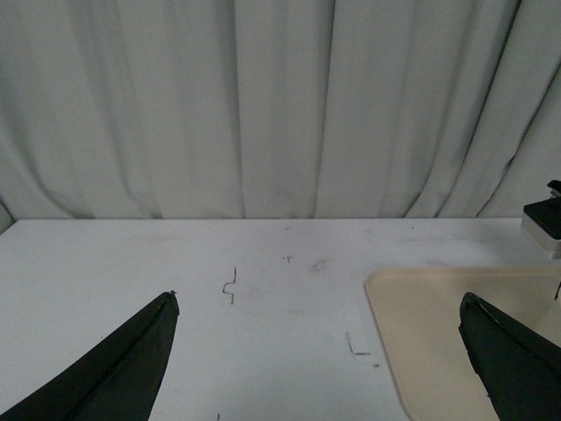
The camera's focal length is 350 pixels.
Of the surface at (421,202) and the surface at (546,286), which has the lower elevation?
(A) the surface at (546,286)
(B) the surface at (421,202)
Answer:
A
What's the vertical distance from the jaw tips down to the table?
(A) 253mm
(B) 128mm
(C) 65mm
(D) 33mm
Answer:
A
